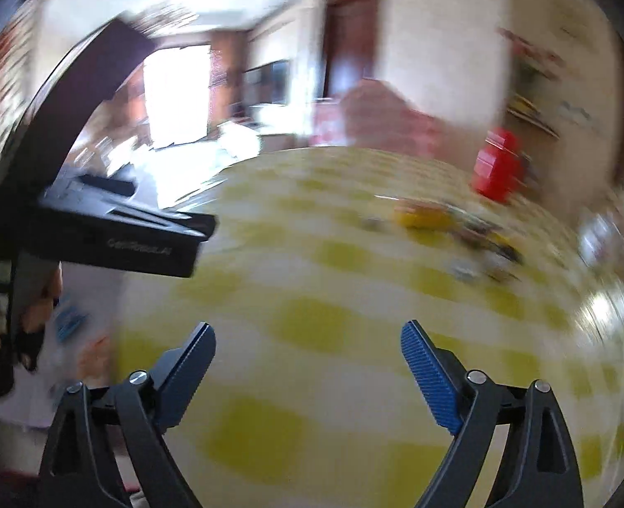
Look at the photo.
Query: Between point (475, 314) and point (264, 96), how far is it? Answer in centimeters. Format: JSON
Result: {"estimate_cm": 436.2}
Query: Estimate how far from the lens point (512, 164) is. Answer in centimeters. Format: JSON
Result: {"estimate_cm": 57.9}
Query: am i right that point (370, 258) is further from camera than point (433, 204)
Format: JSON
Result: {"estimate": false}
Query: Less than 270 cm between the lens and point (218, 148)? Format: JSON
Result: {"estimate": false}
